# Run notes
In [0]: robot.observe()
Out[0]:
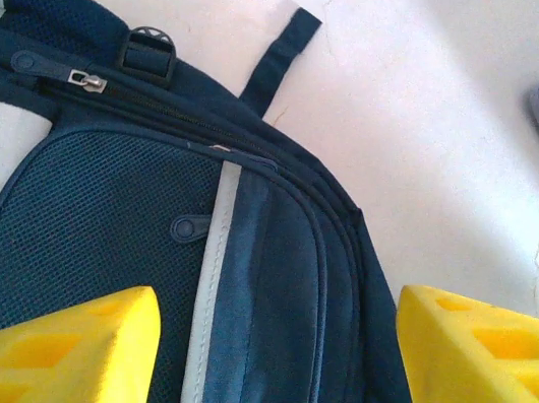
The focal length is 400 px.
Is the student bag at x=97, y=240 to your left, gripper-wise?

Yes

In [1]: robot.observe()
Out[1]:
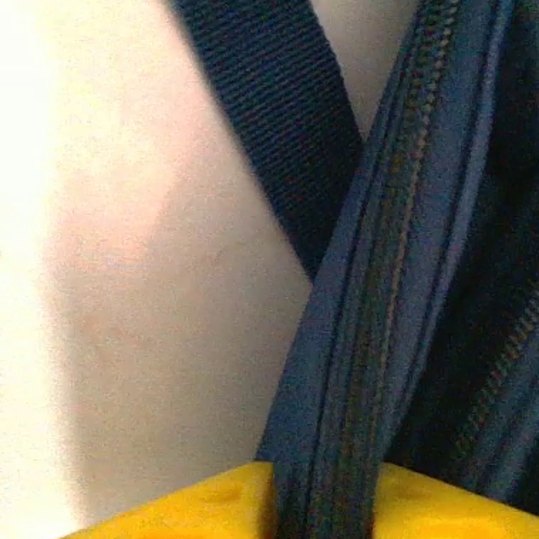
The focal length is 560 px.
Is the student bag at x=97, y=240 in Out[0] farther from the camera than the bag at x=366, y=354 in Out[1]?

Yes

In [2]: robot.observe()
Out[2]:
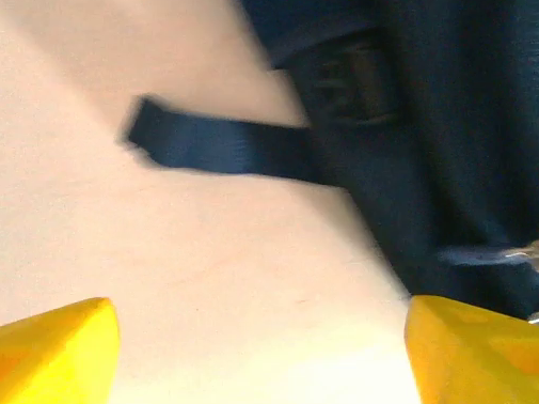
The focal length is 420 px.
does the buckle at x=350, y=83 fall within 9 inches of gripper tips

Yes

